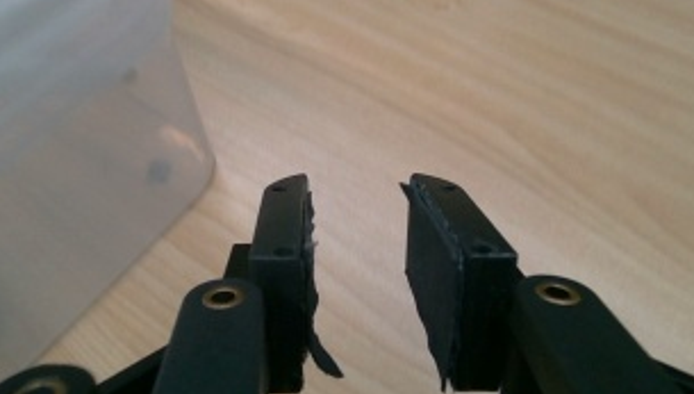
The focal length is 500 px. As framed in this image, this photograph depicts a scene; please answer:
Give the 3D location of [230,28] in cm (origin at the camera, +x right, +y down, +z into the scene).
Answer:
(-6.8, -9.9, 28.2)

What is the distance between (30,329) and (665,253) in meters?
0.25

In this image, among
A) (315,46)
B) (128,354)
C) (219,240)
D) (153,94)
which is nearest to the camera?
(153,94)

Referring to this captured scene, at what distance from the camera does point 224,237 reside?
214 millimetres

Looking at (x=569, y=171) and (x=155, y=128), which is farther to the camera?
(x=569, y=171)

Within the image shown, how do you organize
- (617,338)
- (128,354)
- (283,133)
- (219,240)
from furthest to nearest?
(283,133)
(219,240)
(128,354)
(617,338)

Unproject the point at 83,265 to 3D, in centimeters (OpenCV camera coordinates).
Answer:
(-10.0, 2.6, 18.1)

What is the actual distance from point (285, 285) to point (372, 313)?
0.428 feet

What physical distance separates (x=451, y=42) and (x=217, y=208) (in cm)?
15.8

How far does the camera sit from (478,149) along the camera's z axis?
239mm

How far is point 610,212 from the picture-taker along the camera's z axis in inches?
8.77

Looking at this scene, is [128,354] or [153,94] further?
[128,354]

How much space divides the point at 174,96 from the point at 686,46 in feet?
0.88

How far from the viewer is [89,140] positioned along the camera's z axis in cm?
15.1

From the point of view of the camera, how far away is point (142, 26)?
14.4 centimetres

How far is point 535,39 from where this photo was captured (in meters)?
0.28

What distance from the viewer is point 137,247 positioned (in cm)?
20.3

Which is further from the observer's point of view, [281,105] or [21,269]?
[281,105]

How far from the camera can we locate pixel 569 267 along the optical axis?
0.21 meters

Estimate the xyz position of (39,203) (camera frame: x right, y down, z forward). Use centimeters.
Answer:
(-9.5, 0.2, 14.7)

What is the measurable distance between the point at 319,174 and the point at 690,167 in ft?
0.56

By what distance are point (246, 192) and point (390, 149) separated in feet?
0.23

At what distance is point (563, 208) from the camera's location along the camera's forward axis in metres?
0.22
